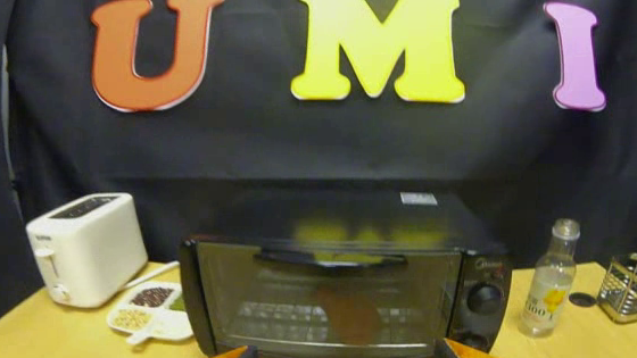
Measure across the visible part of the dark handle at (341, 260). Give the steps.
Actual size: about 13.5 cm
Edges: (255, 257), (405, 263)
Size in the image = sqrt((405 - 255)^2 + (263 - 257)^2) = 150 px
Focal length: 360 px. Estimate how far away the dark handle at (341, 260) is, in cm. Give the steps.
Distance = focal length * actual size / size in the image = 360 * 13.5 / 150 = 32.4 cm
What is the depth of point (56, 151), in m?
0.577
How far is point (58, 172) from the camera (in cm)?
59.8
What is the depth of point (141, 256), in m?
0.586
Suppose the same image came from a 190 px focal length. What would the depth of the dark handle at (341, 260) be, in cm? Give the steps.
Distance = focal length * actual size / size in the image = 190 * 13.5 / 150 = 17.1 cm
